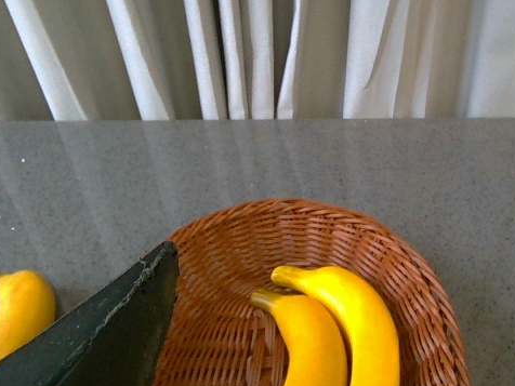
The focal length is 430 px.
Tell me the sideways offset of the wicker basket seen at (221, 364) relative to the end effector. Maybe 82 mm to the left.
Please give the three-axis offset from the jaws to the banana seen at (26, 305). 239 mm to the left, 196 mm down and 154 mm forward in the gripper frame.
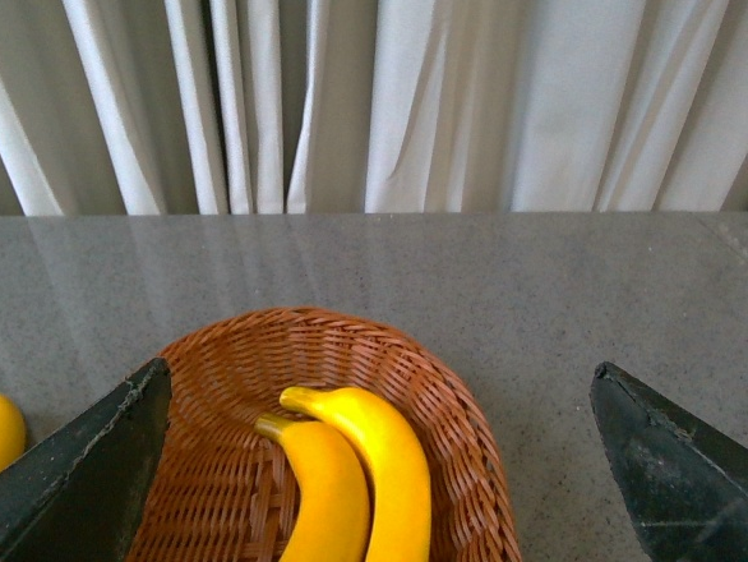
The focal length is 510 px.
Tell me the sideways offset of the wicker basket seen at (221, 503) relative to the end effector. Maybe 82 mm to the left.
